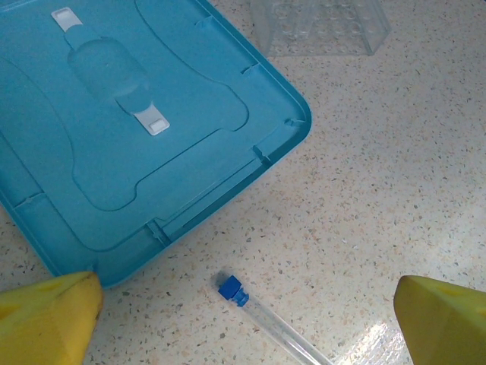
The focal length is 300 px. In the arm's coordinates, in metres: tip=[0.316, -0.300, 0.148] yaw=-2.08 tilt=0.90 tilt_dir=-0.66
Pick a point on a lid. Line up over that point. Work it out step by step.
Lid: at (144, 112)
Spot straight below the gripper: (213, 302)
Offset right in the picture ≈ -0.068 m
Offset up in the picture ≈ 0.151 m
Picture right, in the arm's axes = (cos(yaw), sin(yaw)) = (cos(-2.08), sin(-2.08)) = (-0.487, -0.873)
Picture up, in the arm's axes = (-sin(yaw), cos(yaw)) = (0.873, -0.487)
Move = offset right · picture right + offset up · picture up = -0.068 · (-0.487, -0.873) + 0.151 · (0.873, -0.487) = (0.165, -0.014) m
Target = tip + move = (0.316, -0.300) + (0.165, -0.014) = (0.481, -0.314) m
Length of the move = √(0.165² + (-0.014)²) = 0.166 m
Already lined up (within 0.02 m)? 0.166 ≥ 0.02, so no
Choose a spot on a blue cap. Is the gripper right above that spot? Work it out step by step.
Blue cap: at (231, 290)
Spot straight below the gripper: (213, 302)
Offset right in the picture ≈ 0.012 m
Offset up in the picture ≈ 0.008 m
Picture right, in the arm's axes = (cos(yaw), sin(yaw)) = (cos(-2.08), sin(-2.08)) = (-0.487, -0.873)
Picture up, in the arm's axes = (-sin(yaw), cos(yaw)) = (0.873, -0.487)
Move = offset right · picture right + offset up · picture up = 0.012 · (-0.487, -0.873) + 0.008 · (0.873, -0.487) = (0.001, -0.014) m
Target = tip + move = (0.316, -0.300) + (0.001, -0.014) = (0.317, -0.314) m
Length of the move = √(0.001² + (-0.014)²) = 0.014 m
Lined up (within 0.02 m)? 0.014 < 0.02, so yes
